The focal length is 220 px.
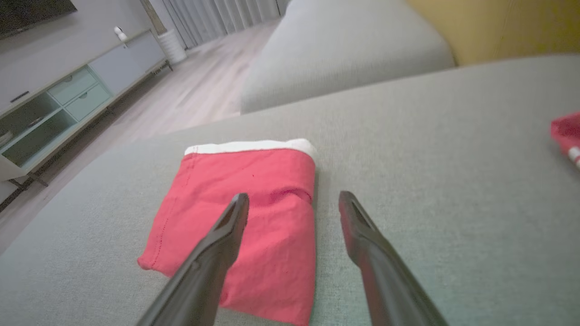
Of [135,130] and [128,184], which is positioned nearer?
[128,184]

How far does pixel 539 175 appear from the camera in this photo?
0.593 feet

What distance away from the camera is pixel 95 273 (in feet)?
0.87

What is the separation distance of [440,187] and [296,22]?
0.97 meters

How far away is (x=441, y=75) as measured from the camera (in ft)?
1.07

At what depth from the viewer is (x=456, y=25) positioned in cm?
49.8

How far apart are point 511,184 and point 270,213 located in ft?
0.68

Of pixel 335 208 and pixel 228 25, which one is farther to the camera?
pixel 228 25

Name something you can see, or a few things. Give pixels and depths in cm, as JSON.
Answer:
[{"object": "garment", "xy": [275, 232], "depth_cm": 18.1}]

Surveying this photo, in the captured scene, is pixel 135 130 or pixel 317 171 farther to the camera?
pixel 135 130

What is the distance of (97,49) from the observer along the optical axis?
7.291 feet

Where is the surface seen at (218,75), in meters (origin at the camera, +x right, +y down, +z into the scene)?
(-0.664, -0.983, 2.058)

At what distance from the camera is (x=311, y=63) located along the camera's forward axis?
0.58 meters

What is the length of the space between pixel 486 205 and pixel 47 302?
19.51 inches

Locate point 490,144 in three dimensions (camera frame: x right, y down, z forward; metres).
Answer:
(0.199, -0.037, 0.215)

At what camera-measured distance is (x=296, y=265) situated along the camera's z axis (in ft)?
0.56

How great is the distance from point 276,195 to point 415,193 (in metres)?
0.13

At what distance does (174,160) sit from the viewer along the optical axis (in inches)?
15.02
